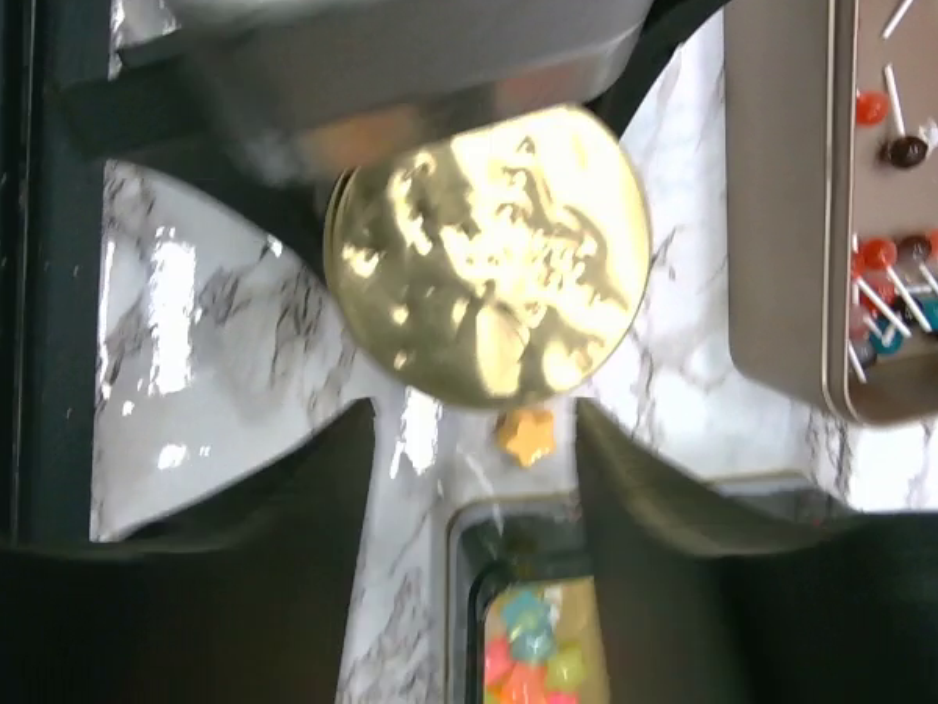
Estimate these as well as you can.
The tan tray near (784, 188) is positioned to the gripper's right.
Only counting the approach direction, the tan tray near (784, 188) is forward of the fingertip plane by 9.0cm.
